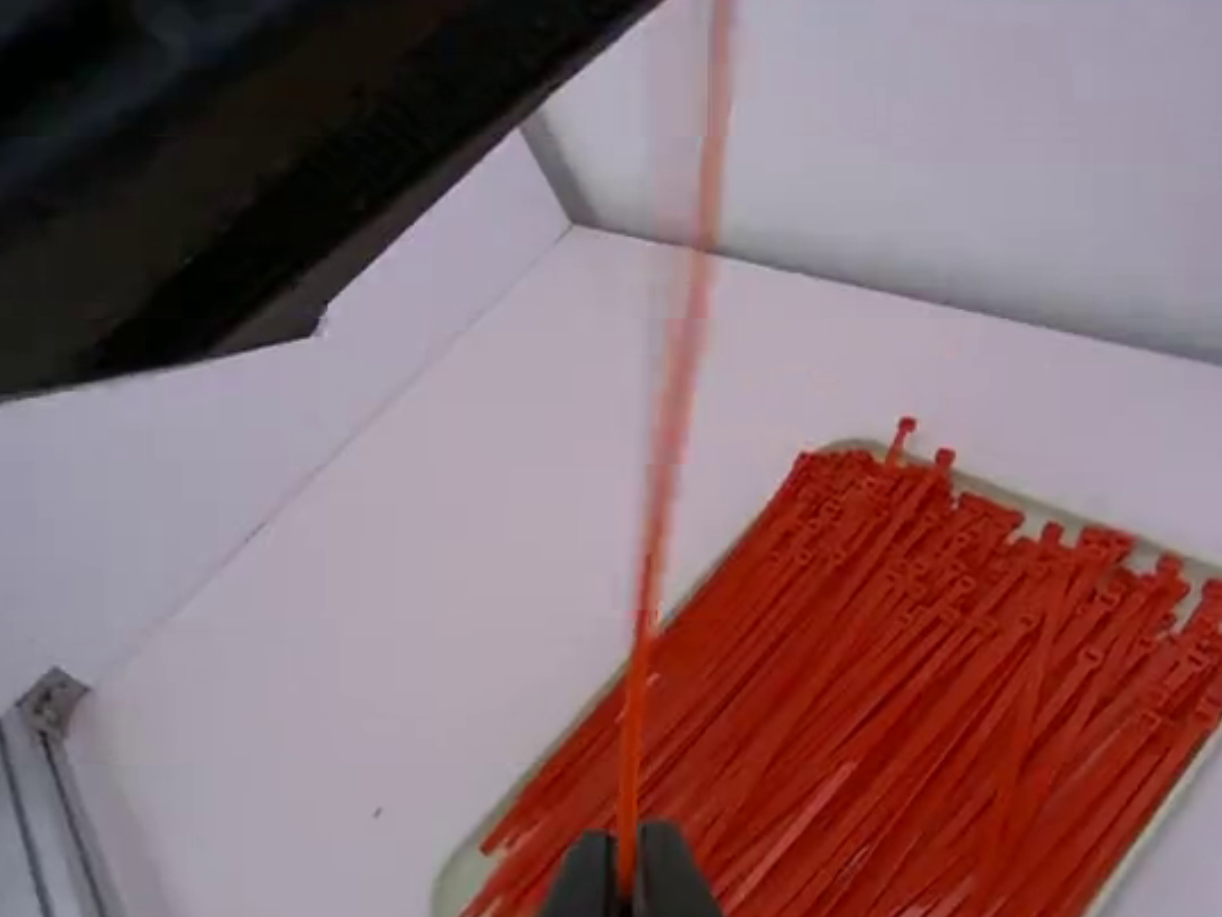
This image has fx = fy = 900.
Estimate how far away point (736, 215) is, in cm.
73.0
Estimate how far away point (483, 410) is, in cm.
75.9
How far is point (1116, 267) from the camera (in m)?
0.510
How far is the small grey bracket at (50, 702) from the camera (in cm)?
68.9
